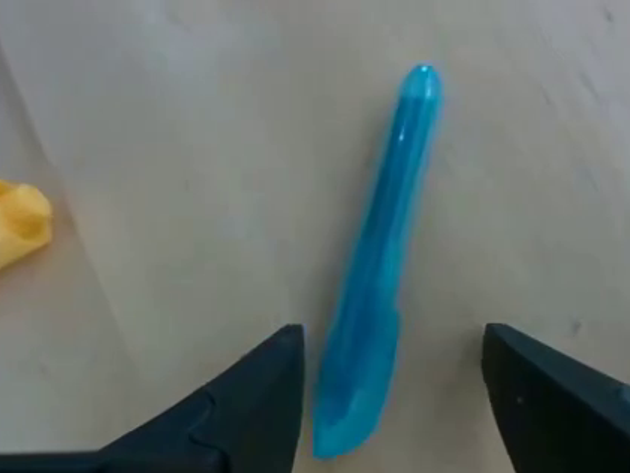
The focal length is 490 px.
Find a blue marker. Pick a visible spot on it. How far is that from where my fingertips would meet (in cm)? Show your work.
Where the fingertips would meet: pixel (404, 349), depth ≈ 10.9 cm
Blue marker: pixel (362, 337), depth ≈ 10.4 cm
Ahead = object depth - fingertip depth = 10.4 - 10.9 = -0.5 cm
Right of the fingertips ≈ -0.9 cm
Down from the fingertips ≈ -0.3 cm
Straight-line distance = sqrt(ahead^2 + right^2 + down^2) = sqrt((-0.5)^2 + (-0.9)^2 + (-0.3)^2) = 1.1 cm
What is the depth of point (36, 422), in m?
0.119
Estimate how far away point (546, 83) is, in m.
0.112
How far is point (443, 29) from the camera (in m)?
0.115
